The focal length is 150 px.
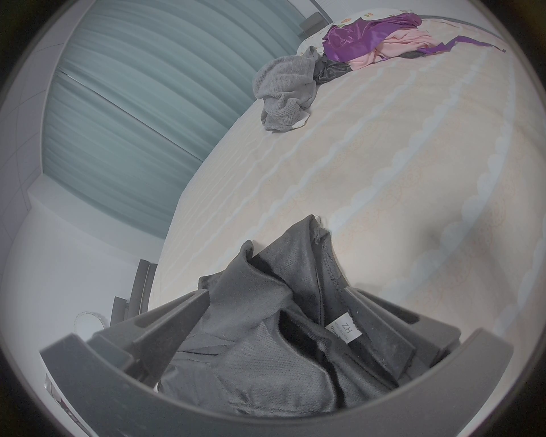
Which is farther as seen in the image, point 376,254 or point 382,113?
point 382,113

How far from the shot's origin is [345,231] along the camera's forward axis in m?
0.121

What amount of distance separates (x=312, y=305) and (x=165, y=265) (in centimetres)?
75.6

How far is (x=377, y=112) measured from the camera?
140 mm

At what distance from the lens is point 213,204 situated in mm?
396

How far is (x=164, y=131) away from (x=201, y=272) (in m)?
1.560

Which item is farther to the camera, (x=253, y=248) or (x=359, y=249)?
(x=253, y=248)

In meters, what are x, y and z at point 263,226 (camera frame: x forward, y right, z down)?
(0.202, -0.012, 0.011)

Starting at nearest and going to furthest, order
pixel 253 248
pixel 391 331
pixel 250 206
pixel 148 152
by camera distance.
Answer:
pixel 391 331, pixel 253 248, pixel 250 206, pixel 148 152

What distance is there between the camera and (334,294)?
0.330 ft

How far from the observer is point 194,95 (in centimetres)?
95.2

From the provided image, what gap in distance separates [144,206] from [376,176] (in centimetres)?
250.3

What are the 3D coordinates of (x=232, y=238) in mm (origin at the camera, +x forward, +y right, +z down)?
(248, -69, 34)

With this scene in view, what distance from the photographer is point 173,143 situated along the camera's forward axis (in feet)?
4.008

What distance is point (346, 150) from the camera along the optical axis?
0.155 meters

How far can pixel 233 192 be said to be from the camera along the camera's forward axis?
1.088 feet

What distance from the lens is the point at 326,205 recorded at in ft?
0.482

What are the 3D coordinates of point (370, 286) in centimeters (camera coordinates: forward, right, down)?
(9.0, 7.1, 4.9)

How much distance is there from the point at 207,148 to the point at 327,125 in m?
1.476

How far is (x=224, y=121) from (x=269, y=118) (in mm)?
1207

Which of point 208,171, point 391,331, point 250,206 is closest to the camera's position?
point 391,331

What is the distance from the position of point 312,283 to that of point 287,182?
0.142m

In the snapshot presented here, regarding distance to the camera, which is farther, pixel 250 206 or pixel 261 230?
pixel 250 206
